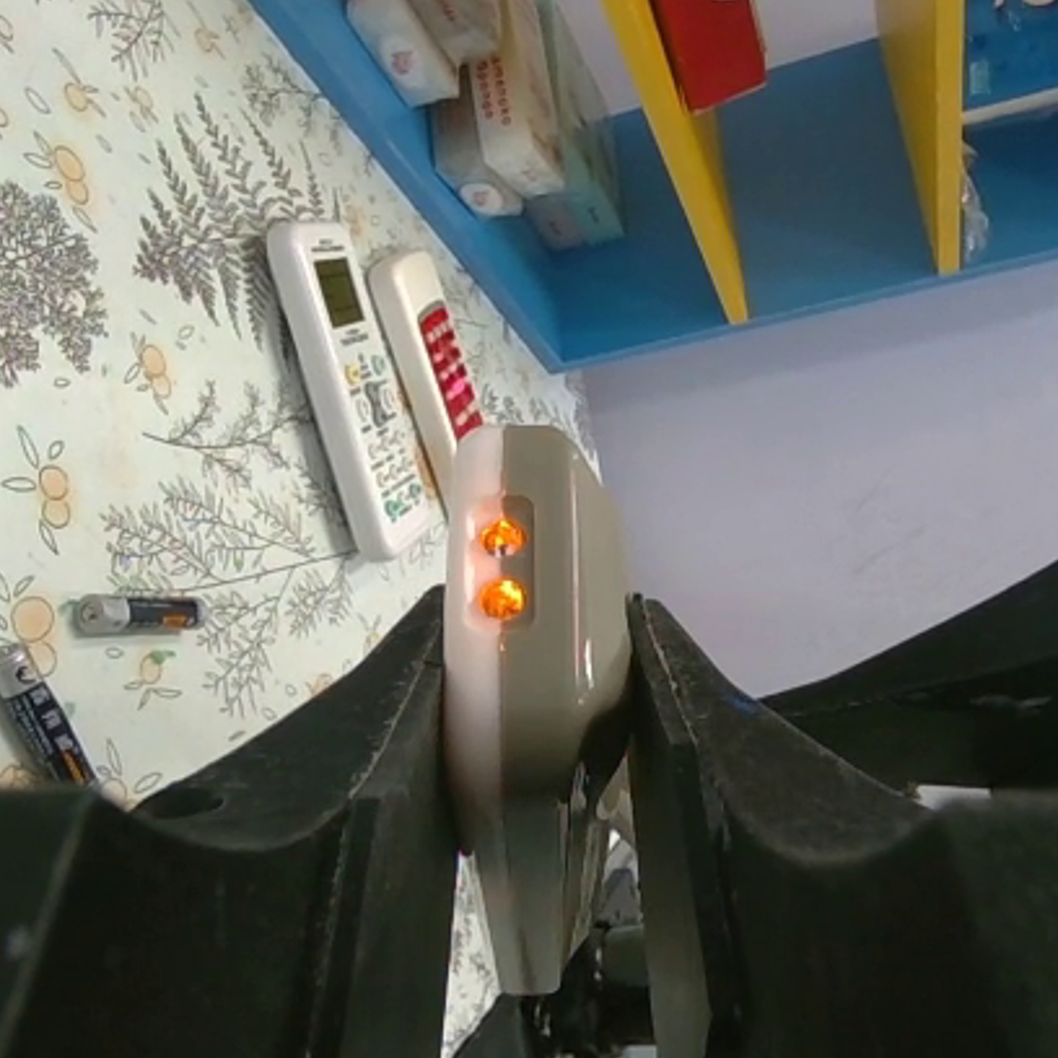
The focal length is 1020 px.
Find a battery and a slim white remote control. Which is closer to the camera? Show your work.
Battery: pixel (102, 615), depth ≈ 25.8 cm
Slim white remote control: pixel (366, 434), depth ≈ 38.6 cm
Compare the depths: 25.8 < 38.6
Closer to the camera: battery
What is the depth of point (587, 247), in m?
0.73
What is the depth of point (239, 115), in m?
0.38
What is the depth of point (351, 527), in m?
0.41
